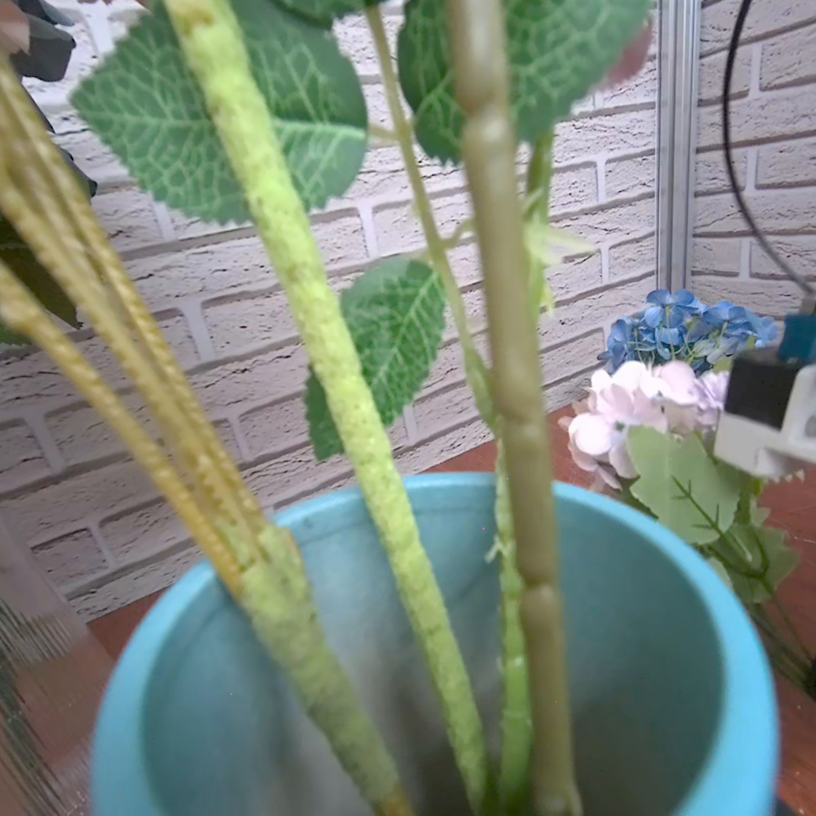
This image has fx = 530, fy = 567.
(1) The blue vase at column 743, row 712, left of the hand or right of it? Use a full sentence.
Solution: Aligning the TCP with the blue vase at column 743, row 712 requires a shift to the right.
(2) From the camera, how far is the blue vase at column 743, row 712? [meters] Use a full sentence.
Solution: The camera depth at the blue vase at column 743, row 712 is 0.057 metres.
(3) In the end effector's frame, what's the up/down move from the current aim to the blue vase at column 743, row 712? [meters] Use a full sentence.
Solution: Measured in the wrist cam image, the blue vase at column 743, row 712's vertical distance from the end effector's aim line is 0.040 metres up.
